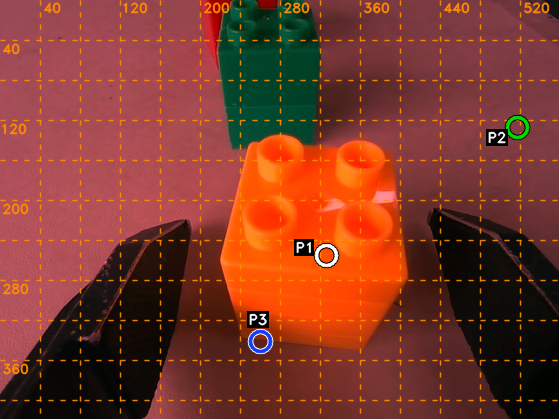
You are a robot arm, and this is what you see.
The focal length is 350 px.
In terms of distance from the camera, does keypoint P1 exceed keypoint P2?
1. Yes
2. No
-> 2
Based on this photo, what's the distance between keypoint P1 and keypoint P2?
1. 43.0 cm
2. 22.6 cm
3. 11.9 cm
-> 3
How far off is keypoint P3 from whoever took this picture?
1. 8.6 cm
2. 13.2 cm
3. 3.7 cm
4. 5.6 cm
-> 1
